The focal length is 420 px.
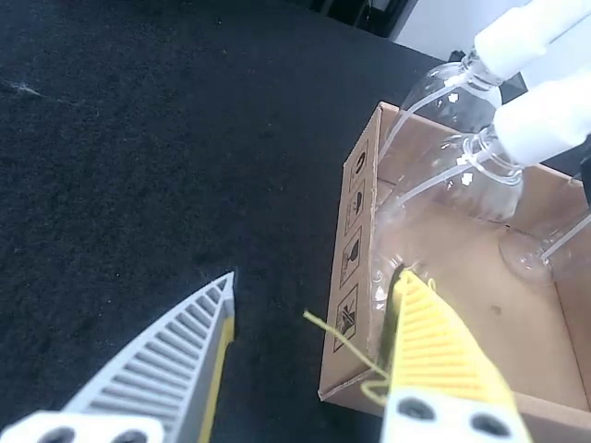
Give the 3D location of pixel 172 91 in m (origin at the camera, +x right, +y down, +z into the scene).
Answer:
(-0.073, -0.081, 0.274)

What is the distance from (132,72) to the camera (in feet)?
0.90

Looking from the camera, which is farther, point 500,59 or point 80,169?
point 80,169

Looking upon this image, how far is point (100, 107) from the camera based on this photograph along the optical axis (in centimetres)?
24.8

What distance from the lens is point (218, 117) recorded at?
0.892 ft

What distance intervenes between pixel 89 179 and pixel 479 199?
18.5 cm

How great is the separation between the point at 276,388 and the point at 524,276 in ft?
0.58

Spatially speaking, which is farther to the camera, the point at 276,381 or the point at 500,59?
the point at 276,381

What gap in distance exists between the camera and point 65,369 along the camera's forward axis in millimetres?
164

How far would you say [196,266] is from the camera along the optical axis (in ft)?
0.67

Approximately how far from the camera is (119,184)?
22.1 cm

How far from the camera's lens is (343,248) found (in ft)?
0.70

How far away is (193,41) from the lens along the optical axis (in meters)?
0.31

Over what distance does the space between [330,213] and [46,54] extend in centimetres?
20.1

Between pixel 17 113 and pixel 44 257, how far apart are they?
0.09 m

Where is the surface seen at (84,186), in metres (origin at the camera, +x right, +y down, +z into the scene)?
(-0.102, -0.015, 0.214)

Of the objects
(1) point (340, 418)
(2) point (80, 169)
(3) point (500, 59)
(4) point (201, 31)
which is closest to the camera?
(3) point (500, 59)

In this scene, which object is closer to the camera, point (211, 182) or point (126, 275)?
point (126, 275)

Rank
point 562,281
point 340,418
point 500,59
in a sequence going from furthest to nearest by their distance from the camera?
point 562,281 > point 340,418 > point 500,59

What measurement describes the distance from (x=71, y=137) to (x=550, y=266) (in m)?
0.30

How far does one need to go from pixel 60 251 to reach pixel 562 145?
7.91 inches

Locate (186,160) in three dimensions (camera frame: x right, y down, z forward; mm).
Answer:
(-57, -32, 243)

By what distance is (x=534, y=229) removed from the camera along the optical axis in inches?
11.05
